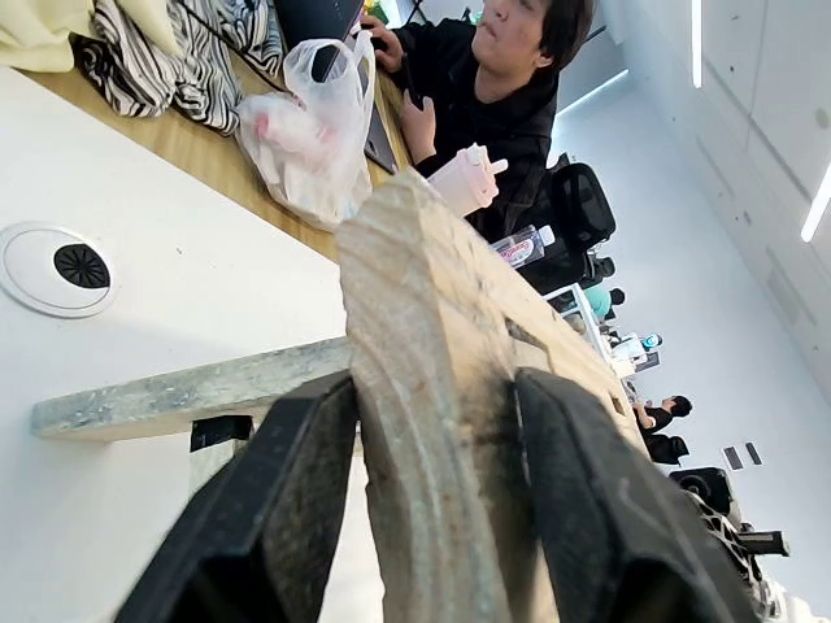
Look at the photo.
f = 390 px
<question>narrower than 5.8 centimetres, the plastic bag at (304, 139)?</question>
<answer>no</answer>
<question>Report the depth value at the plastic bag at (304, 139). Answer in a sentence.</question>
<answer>The estimated depth of the plastic bag at (304, 139) from the camera is 0.407 metres.</answer>
